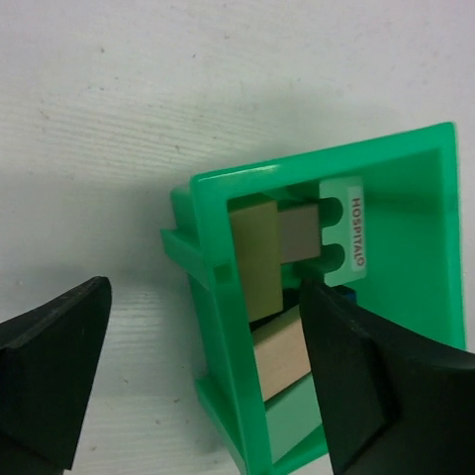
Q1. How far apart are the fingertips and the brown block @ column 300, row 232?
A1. about 8.0 centimetres

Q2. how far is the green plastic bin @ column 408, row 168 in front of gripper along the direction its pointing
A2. about 6.9 centimetres

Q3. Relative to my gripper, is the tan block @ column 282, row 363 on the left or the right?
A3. right

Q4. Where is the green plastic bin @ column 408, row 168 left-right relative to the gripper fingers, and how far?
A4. 9.9 centimetres to the right

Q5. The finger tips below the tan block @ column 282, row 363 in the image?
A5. no

